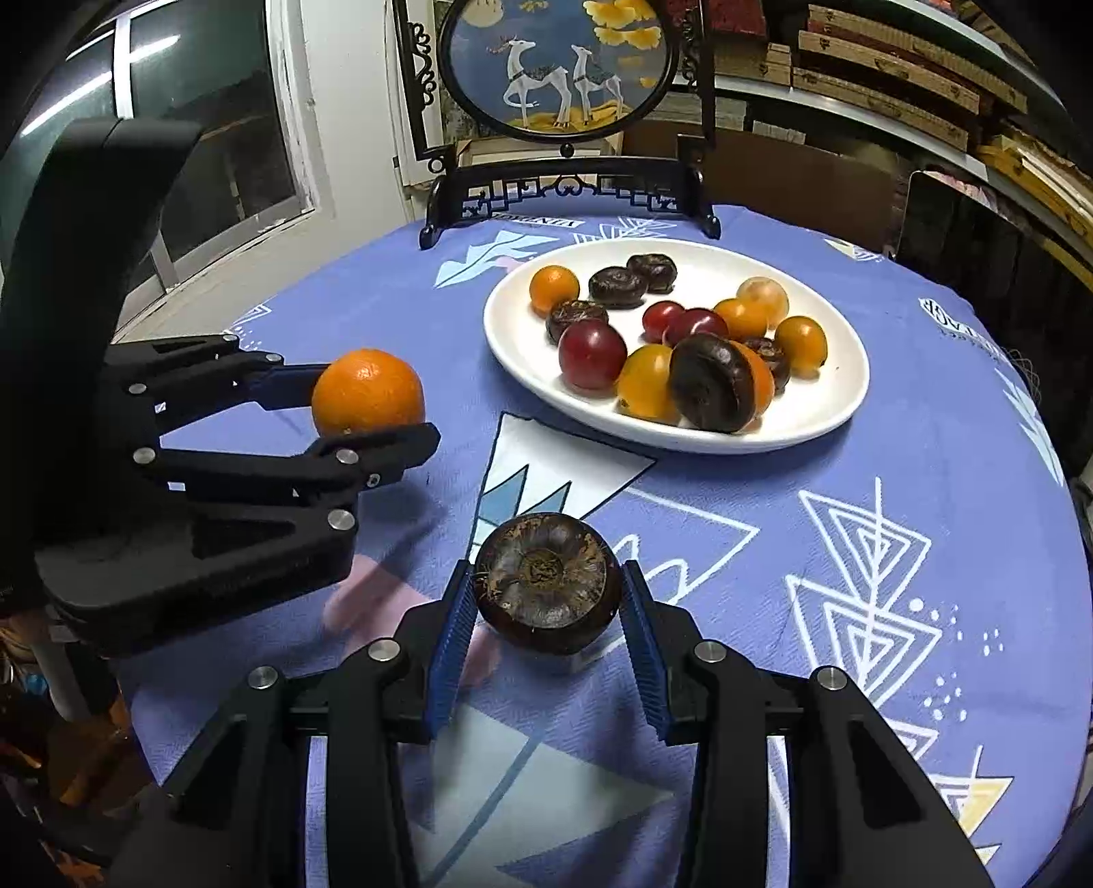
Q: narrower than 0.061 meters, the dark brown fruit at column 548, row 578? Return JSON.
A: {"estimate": true}
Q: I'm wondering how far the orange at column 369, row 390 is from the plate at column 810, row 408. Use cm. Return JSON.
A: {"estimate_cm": 23.0}
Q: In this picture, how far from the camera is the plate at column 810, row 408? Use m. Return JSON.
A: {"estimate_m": 0.213}
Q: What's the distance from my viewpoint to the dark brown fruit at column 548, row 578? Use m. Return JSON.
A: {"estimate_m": 0.109}
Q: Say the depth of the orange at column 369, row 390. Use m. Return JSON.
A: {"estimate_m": 0.137}
